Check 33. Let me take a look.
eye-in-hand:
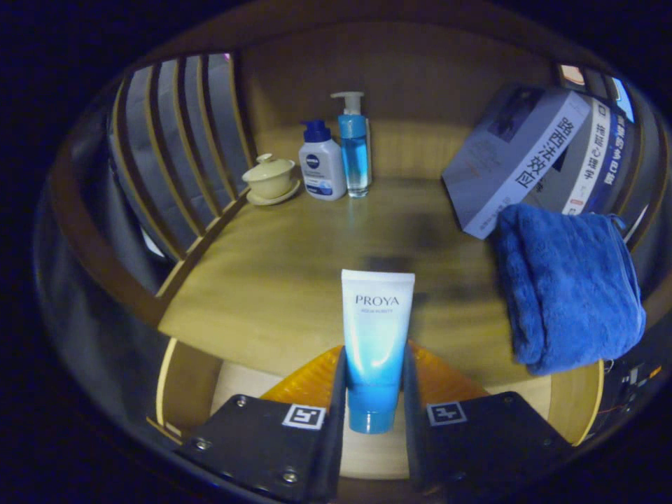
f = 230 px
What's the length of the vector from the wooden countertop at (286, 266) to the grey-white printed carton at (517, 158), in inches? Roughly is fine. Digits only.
11
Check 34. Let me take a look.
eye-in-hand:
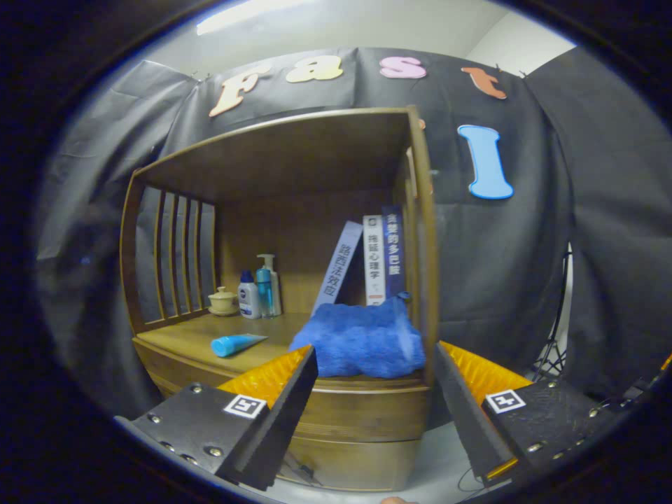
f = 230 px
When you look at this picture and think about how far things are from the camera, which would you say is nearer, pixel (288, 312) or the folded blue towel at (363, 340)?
folded blue towel at (363, 340)
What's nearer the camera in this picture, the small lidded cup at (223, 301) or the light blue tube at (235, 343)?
light blue tube
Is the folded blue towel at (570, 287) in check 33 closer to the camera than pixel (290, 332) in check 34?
Yes
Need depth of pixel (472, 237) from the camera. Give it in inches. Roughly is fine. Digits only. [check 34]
22
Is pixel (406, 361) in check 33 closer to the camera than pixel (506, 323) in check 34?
Yes
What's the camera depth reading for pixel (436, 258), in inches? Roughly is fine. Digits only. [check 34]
8
